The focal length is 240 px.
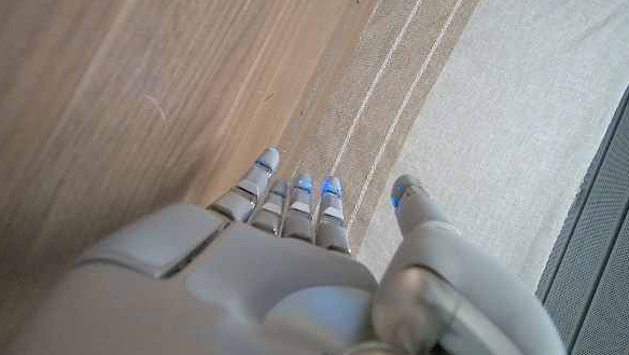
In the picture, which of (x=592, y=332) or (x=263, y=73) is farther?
(x=592, y=332)

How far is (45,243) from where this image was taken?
105 millimetres

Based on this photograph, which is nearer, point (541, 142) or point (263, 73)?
point (263, 73)

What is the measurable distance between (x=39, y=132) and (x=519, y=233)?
3.241ft

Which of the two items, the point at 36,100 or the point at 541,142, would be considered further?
the point at 541,142

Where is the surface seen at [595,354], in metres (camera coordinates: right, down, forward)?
(1.393, 0.811, 1.146)

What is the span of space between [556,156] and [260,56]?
0.96 m

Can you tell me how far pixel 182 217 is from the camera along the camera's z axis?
7.4cm

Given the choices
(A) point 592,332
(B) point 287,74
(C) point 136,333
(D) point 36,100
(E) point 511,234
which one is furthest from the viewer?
(A) point 592,332

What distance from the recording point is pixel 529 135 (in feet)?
2.42

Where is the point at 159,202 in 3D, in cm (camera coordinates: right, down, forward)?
(-10.5, 1.6, 16.6)

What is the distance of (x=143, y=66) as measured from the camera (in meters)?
0.11

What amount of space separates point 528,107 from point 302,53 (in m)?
0.82

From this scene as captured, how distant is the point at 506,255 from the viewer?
72.5 centimetres

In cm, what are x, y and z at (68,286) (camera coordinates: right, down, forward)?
(-5.1, 2.1, 5.1)

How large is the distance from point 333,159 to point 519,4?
2.421ft

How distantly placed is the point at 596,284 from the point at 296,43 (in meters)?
1.84

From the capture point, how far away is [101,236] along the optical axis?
13.2cm

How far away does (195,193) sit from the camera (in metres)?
0.21

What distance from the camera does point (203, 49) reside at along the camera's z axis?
0.14m

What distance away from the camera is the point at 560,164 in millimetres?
734

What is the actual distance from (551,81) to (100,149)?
3.561 ft

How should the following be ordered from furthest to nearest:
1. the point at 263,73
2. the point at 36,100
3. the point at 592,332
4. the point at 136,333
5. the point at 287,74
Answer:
1. the point at 592,332
2. the point at 287,74
3. the point at 263,73
4. the point at 36,100
5. the point at 136,333
